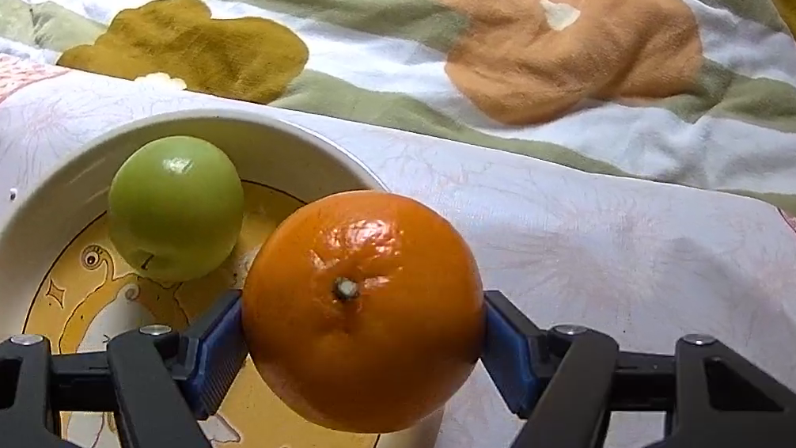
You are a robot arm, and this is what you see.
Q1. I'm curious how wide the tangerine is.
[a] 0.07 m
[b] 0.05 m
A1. b

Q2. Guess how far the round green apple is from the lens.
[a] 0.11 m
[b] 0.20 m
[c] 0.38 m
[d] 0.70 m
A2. b

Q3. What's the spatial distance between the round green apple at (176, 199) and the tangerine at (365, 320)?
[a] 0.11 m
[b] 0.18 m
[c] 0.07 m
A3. a

